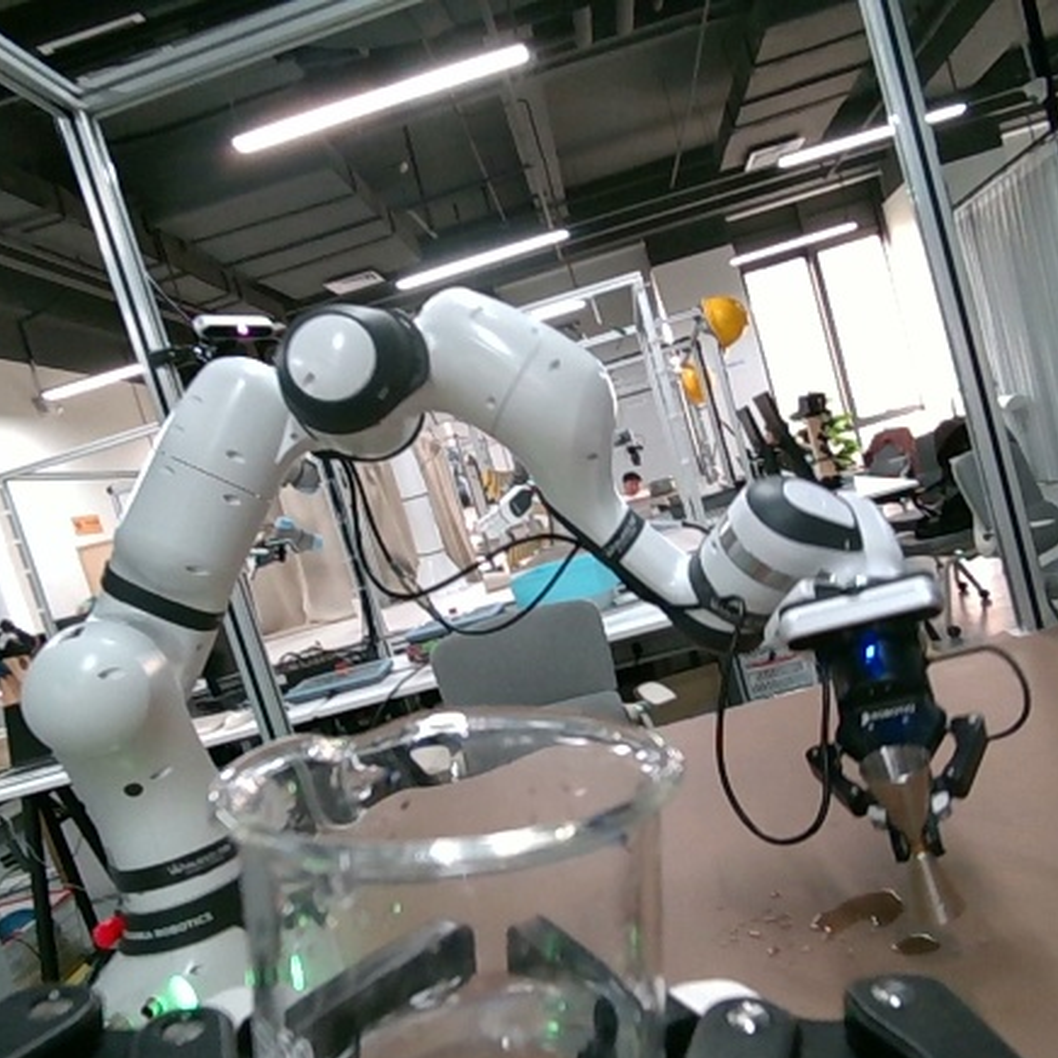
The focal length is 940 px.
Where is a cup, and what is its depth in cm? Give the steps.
Pixel: (454, 933)
Edges: (251, 937), (658, 937)
Size in the image = 658 − 251 = 407 px
Real size ≈ 4.4 cm
Distance from the camera = focal length × real size / size in the image = 940 × 4.4 / 407 = 10.2 cm
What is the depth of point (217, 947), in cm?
79.9
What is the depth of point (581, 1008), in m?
0.10
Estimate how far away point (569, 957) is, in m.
0.10
